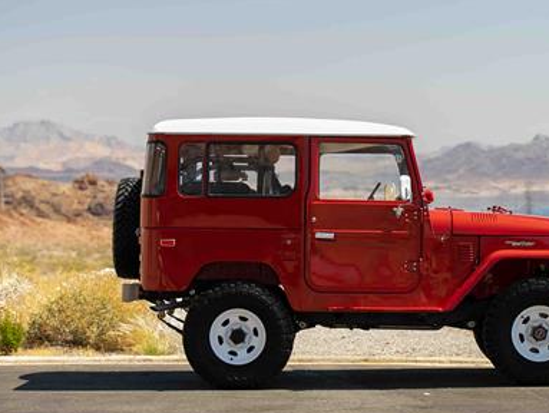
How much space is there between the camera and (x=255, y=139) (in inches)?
580

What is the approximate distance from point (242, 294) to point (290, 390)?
1.09m

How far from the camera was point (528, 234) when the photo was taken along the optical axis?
49.0 feet

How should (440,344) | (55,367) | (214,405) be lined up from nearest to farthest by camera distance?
(214,405), (55,367), (440,344)

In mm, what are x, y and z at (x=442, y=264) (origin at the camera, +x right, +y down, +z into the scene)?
(1735, 601, 14837)

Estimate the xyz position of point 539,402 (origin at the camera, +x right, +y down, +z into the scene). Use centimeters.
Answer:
(256, 189, 1377)

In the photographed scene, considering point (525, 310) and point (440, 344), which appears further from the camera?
point (440, 344)

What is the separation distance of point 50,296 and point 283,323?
716cm

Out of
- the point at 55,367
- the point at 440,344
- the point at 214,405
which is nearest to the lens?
the point at 214,405

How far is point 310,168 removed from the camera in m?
14.7

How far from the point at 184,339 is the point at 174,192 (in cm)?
150

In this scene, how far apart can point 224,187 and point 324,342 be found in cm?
1136

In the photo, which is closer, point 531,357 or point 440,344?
point 531,357

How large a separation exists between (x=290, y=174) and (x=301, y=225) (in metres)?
0.54

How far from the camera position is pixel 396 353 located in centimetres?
2393

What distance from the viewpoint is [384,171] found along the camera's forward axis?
1492cm

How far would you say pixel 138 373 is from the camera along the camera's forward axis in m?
16.2

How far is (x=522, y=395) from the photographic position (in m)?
14.3

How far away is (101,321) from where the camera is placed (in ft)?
66.9

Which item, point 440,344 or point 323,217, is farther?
point 440,344

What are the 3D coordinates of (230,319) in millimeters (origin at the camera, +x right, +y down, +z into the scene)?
(-454, 1150, 14731)

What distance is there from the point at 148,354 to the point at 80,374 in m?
3.72

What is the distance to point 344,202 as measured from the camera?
1474cm
